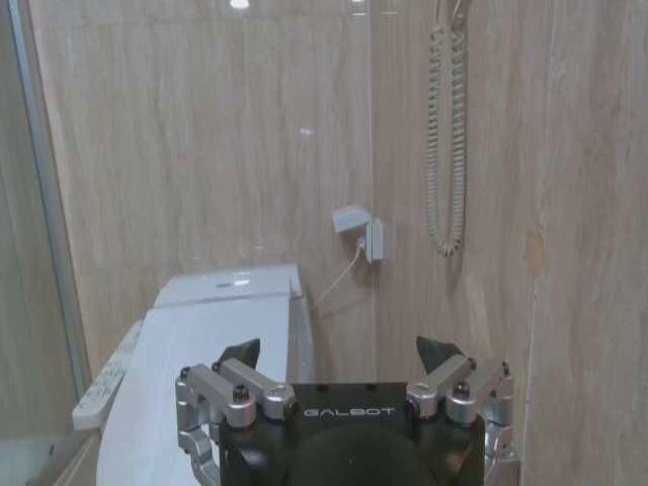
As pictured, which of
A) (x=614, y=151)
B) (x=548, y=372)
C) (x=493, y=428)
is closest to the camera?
(x=493, y=428)

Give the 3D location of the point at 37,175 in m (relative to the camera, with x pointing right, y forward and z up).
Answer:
(-0.880, 0.994, 0.167)

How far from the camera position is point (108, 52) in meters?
0.990

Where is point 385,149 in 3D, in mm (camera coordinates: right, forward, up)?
(160, 910, 206)

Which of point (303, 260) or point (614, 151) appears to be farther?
point (303, 260)

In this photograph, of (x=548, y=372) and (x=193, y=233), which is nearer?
(x=548, y=372)

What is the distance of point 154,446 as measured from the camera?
0.575 m

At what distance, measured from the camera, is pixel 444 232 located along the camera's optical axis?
18.46 inches

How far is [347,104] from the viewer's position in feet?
3.477

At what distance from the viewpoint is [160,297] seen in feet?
2.840

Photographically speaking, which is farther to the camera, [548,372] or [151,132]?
[151,132]

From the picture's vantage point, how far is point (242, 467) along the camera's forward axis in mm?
113

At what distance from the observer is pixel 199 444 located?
0.482 feet

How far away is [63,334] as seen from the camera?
1.072 meters

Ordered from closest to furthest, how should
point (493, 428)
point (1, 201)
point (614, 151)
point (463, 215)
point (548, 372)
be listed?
point (493, 428), point (614, 151), point (548, 372), point (463, 215), point (1, 201)

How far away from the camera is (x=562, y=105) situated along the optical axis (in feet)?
0.949

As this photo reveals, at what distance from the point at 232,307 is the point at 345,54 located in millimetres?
681

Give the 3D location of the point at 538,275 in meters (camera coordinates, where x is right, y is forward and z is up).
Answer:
(0.209, 0.324, -0.020)

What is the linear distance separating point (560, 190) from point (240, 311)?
660 mm

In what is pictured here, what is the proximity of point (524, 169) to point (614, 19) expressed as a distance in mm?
118

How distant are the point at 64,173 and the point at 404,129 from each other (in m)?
1.046

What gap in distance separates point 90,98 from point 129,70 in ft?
0.453

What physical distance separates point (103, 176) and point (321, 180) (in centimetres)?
69.4
